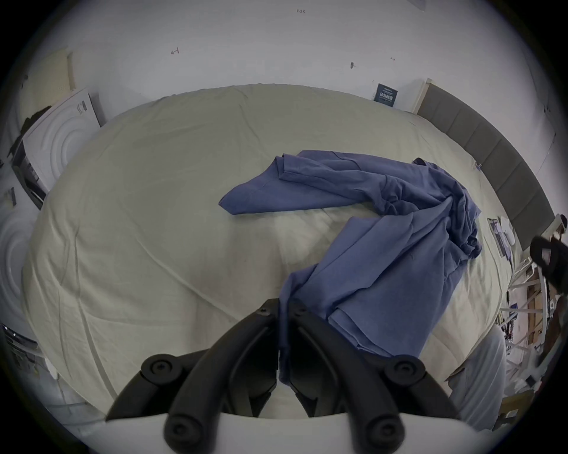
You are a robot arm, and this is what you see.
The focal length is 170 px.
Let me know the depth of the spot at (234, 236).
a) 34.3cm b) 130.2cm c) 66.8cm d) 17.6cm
d
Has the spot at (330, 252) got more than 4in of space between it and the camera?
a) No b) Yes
b
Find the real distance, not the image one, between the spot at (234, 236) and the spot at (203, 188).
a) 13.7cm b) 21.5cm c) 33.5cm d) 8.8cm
d
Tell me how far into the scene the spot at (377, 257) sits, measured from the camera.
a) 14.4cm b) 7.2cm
a
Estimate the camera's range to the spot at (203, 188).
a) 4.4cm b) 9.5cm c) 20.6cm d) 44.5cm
c
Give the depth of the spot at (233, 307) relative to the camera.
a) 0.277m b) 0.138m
b
